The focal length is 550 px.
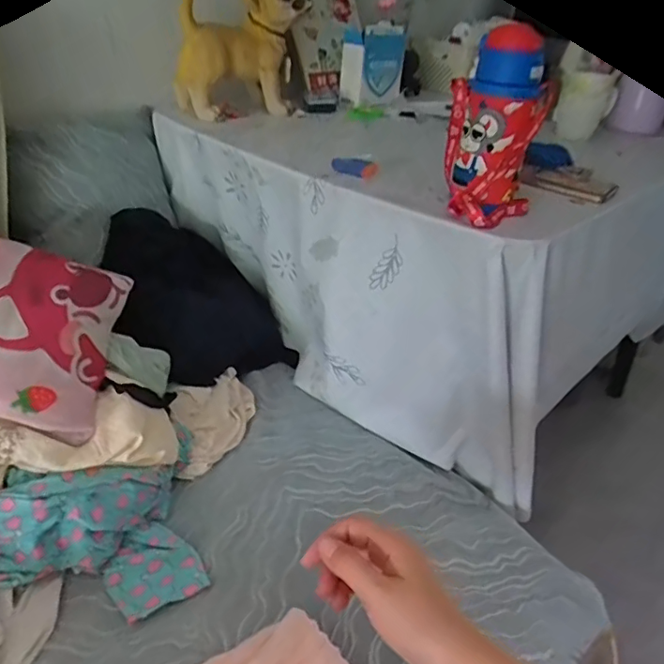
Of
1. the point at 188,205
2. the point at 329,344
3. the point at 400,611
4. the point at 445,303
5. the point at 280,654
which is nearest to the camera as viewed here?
the point at 400,611

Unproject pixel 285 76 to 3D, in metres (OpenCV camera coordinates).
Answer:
(-0.085, -0.469, 1.010)

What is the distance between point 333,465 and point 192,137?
0.56 metres

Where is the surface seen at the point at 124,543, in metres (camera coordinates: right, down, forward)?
(-0.233, 0.237, 0.617)

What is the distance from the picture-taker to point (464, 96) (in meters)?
0.59

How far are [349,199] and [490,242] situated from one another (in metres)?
0.19

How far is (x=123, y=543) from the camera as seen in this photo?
618 mm

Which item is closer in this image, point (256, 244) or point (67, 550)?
point (67, 550)

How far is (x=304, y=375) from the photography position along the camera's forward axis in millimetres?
886

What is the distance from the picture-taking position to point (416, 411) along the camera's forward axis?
768 millimetres

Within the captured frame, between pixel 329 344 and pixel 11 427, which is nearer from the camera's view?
pixel 11 427

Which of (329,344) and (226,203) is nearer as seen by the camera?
(329,344)

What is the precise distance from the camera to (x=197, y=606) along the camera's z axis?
0.56m

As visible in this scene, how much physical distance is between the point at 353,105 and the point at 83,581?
94.6cm

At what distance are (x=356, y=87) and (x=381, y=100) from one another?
0.217 ft

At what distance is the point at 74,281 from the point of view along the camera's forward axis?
67.0 cm

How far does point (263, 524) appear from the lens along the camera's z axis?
65.6 cm

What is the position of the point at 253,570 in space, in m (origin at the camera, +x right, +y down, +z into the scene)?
(-0.086, 0.262, 0.605)

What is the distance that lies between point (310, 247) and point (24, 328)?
1.175 ft

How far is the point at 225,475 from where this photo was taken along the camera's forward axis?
2.379 ft

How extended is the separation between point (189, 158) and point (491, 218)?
540 millimetres

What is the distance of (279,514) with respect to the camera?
670 mm

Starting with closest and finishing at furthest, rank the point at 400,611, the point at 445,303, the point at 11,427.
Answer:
the point at 400,611
the point at 11,427
the point at 445,303
